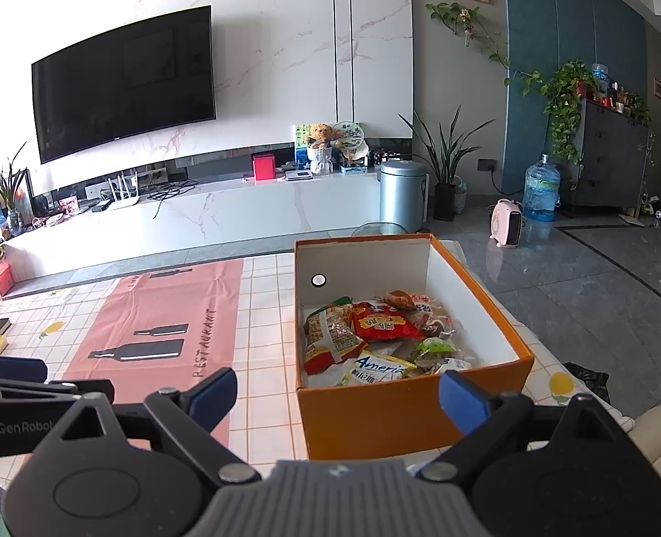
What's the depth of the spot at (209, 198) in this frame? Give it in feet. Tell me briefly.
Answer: It's 5.8 feet away.
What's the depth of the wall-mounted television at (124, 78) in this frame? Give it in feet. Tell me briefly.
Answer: It's 4.8 feet away.
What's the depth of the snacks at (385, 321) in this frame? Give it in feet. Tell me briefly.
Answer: It's 1.5 feet away.
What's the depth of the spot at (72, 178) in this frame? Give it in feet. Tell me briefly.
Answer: It's 5.6 feet away.
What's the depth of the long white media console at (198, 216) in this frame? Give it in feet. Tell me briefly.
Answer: It's 5.9 feet away.
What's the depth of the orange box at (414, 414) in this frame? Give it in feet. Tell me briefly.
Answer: It's 0.9 feet away.
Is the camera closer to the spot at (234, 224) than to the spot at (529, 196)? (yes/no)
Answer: Yes
